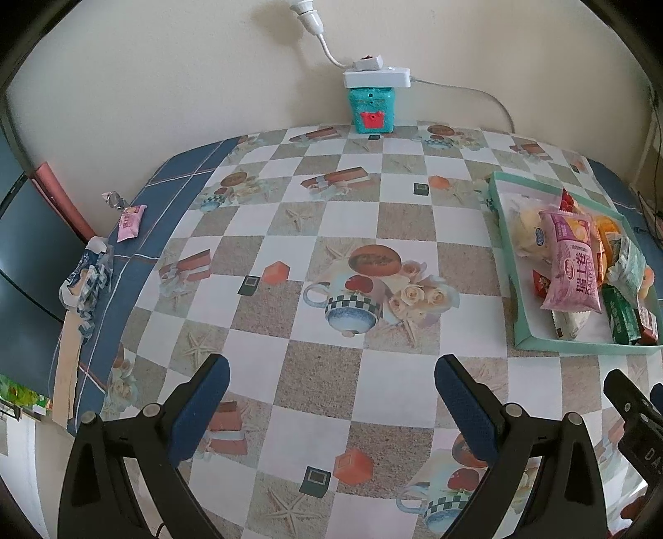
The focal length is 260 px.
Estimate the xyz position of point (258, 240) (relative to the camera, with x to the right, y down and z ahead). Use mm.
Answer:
(-88, -54, 300)

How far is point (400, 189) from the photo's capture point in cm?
30.8

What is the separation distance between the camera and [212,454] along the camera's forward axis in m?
0.172

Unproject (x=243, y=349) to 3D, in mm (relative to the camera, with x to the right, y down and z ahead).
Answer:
(-82, 62, 227)

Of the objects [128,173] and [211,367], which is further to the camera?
[128,173]

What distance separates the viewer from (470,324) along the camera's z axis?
0.202 m

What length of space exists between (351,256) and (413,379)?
0.452 ft

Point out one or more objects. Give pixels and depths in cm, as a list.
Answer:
- white power strip [375, 76]: 31.6 cm
- small pink snack [131, 221]: 36.7 cm
- teal box [370, 110]: 36.3 cm

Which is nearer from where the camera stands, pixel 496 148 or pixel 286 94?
pixel 496 148

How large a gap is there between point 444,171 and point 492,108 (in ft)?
0.834

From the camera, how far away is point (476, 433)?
66mm

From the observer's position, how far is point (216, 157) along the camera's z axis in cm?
47.1

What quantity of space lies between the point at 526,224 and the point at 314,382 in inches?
10.24

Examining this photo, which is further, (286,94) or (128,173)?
(128,173)

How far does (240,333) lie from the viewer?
9.32 inches

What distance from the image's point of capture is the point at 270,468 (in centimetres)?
16.3

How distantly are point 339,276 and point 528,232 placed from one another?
20.5 cm

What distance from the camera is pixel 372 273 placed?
9.77 inches
